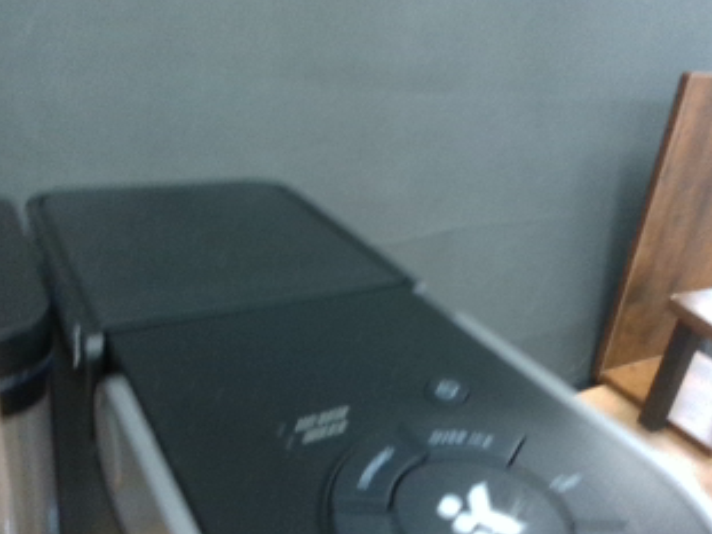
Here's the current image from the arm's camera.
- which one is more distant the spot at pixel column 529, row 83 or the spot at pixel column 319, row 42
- the spot at pixel column 529, row 83
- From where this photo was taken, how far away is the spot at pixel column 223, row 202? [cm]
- 32 cm
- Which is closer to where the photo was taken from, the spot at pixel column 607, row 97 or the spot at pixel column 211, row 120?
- the spot at pixel column 211, row 120
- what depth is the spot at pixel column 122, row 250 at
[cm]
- 26 cm
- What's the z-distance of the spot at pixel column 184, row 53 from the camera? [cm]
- 47 cm
